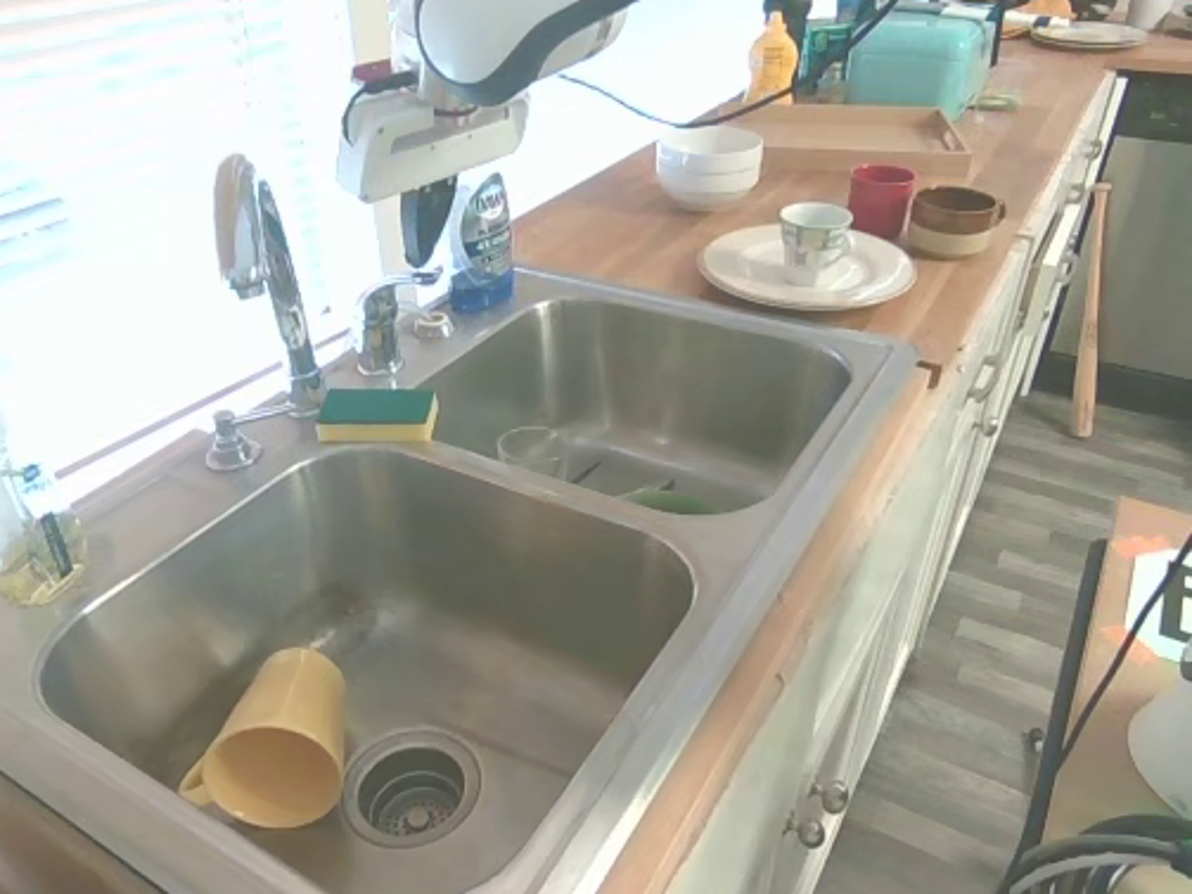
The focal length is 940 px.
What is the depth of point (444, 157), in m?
0.809
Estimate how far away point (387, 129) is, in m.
0.738
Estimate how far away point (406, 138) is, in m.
0.764
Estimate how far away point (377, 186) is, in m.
0.767
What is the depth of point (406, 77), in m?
0.742
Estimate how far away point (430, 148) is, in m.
0.789
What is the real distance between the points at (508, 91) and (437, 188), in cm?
22.6
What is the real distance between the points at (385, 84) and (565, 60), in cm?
15.7
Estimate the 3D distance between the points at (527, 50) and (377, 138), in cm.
18.2
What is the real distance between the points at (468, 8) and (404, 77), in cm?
16.1
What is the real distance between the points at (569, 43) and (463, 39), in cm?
8.1
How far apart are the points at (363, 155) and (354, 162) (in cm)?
1.2
